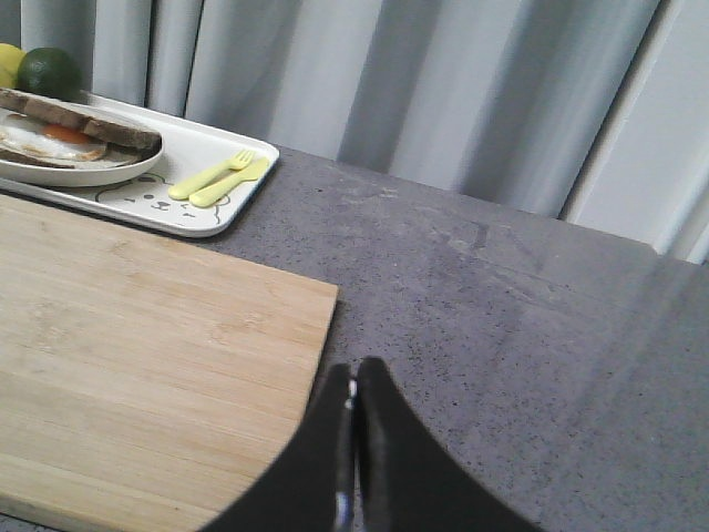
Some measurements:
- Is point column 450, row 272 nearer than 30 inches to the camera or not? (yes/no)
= yes
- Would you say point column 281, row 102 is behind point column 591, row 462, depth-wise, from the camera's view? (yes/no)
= yes
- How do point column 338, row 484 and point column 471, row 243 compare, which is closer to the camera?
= point column 338, row 484
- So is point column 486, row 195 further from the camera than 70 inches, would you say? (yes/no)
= no
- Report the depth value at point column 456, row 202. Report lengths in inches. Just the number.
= 28.6
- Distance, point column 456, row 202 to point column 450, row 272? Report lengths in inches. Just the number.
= 7.8
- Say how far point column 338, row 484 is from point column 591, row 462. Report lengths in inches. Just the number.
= 14.0
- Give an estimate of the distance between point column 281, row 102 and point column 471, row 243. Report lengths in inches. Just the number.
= 13.5
